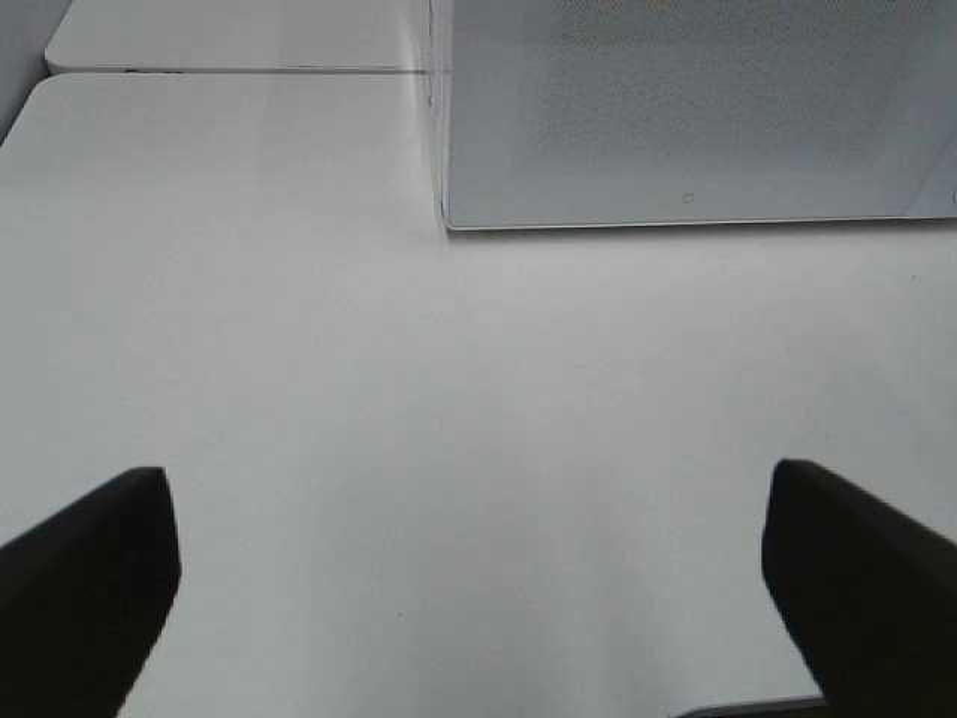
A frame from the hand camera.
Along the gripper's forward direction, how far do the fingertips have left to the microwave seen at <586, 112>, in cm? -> 37.3cm ahead.
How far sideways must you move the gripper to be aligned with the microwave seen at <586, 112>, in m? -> About 0.074m to the right, I think.
